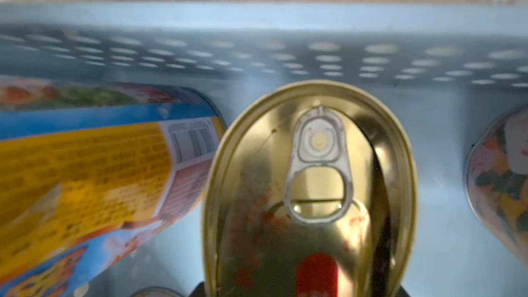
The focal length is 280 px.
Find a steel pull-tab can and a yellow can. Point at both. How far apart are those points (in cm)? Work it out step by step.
Steel pull-tab can: pixel (319, 149), depth ≈ 7.9 cm
Yellow can: pixel (310, 190), depth ≈ 7.9 cm
Difference across the image ≈ 1.1 cm
Depth difference = 7.9 − 7.9 = 0.0 cm
Total distance = √(difference across the image² + depth difference²) = √(1.1² + 0.0²) = 1.1 cm
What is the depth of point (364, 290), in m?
0.08
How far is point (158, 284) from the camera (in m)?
0.18
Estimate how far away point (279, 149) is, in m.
0.08
